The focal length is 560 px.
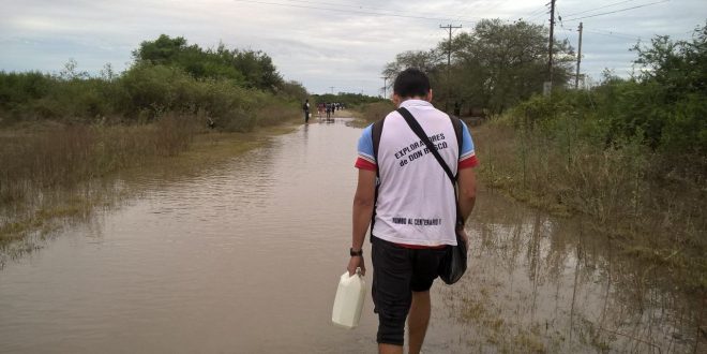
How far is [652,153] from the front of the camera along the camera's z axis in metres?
9.36

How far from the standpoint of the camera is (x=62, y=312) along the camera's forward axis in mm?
4578

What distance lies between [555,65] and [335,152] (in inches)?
1050

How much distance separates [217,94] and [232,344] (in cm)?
2380

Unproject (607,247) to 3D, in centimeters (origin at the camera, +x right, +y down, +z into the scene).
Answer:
(309, 85, 675)

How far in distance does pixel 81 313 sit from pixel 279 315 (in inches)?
63.3

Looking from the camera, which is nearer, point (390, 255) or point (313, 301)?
point (390, 255)

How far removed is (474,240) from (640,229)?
2.04 meters

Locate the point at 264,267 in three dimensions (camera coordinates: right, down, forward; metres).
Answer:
(-0.95, 0.96, 5.90)

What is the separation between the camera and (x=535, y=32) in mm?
39844

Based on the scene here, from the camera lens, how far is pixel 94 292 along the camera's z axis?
504cm

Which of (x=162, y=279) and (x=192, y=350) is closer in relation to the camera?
(x=192, y=350)

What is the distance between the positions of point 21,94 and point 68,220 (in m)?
22.4

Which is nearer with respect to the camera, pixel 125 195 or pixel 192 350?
pixel 192 350

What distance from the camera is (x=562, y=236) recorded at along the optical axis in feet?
24.2

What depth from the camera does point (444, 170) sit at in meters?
2.97

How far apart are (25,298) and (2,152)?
5.98m

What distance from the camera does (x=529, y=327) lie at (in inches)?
174

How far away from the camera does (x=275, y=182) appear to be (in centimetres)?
1166

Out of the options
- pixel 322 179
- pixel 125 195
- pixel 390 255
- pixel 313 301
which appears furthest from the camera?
pixel 322 179

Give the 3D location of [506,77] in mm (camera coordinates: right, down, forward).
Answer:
(10499, -6815, 38250)

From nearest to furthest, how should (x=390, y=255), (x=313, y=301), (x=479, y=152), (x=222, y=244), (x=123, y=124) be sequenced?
(x=390, y=255), (x=313, y=301), (x=222, y=244), (x=479, y=152), (x=123, y=124)

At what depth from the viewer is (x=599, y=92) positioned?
49.1 feet
